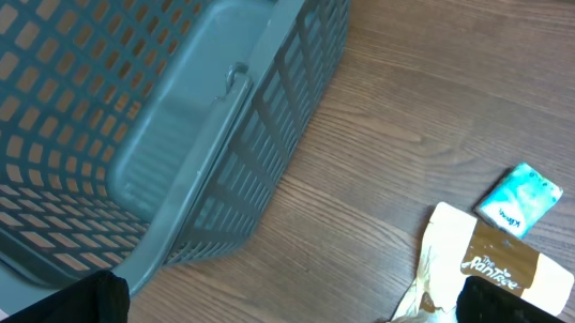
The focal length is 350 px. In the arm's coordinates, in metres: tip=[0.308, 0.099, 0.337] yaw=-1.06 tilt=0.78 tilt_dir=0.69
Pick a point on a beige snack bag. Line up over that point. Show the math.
Beige snack bag: pixel (467, 249)
Going straight down, the gripper lands at: (335, 282)
Error right in the picture ~ 0.138 m
Error up in the picture ~ 0.034 m
Picture right, in the arm's axes = (cos(yaw), sin(yaw)) = (cos(-1.06), sin(-1.06)) = (0.489, -0.872)
Picture up, in the arm's axes = (-sin(yaw), cos(yaw)) = (0.872, 0.489)
Move = error right * picture right + error up * picture up = 0.138 * (0.489, -0.872) + 0.034 * (0.872, 0.489) = (0.097, -0.104) m
Goal = tip + move = (0.308, 0.099) + (0.097, -0.104) = (0.405, -0.005) m
Distance to move = sqrt(0.097**2 + (-0.104)**2) = 0.142 m
Lined up before moving (within 0.02 m)? 0.142 >= 0.02, so no
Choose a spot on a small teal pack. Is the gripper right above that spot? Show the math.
Small teal pack: pixel (525, 195)
Going straight down, the gripper lands at: (335, 282)
Error right in the picture ~ 0.210 m
Error up in the picture ~ 0.093 m
Picture right, in the arm's axes = (cos(yaw), sin(yaw)) = (cos(-1.06), sin(-1.06)) = (0.489, -0.872)
Picture up, in the arm's axes = (-sin(yaw), cos(yaw)) = (0.872, 0.489)
Move = error right * picture right + error up * picture up = 0.210 * (0.489, -0.872) + 0.093 * (0.872, 0.489) = (0.184, -0.138) m
Goal = tip + move = (0.308, 0.099) + (0.184, -0.138) = (0.492, -0.039) m
Distance to move = sqrt(0.184**2 + (-0.138)**2) = 0.230 m
Lined up (within 0.02 m)? 0.230 >= 0.02, so no
